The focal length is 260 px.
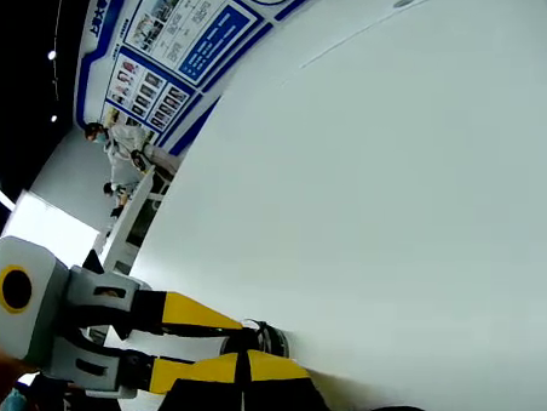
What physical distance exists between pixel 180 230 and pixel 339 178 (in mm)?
292

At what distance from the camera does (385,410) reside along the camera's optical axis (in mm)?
71

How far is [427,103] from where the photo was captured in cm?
14.4

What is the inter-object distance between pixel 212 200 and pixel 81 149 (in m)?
4.454

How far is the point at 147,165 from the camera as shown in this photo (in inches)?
80.77

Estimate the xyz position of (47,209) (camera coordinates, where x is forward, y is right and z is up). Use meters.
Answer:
(2.829, -3.469, 0.055)

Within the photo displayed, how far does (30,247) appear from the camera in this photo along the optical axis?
102 mm

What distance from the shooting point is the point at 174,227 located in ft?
1.394

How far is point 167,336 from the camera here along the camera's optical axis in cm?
23.7

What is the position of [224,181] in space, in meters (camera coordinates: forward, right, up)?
(0.349, -0.067, 0.034)

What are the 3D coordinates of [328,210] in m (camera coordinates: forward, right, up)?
(0.167, 0.037, -0.003)

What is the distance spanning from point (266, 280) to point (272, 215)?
0.196 feet

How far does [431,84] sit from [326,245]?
0.145m

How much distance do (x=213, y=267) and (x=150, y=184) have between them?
1.881 m

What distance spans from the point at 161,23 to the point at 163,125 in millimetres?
1596

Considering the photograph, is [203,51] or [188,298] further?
[203,51]

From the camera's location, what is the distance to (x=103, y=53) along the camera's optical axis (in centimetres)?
211.2

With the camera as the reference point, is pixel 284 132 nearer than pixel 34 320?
No

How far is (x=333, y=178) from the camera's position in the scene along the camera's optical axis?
0.594ft

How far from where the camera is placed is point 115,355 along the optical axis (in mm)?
106

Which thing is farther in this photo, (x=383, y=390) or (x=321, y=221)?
(x=321, y=221)

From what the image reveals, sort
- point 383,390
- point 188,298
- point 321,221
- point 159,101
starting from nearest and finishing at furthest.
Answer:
point 383,390 < point 188,298 < point 321,221 < point 159,101

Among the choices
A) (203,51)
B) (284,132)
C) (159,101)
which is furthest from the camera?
(159,101)
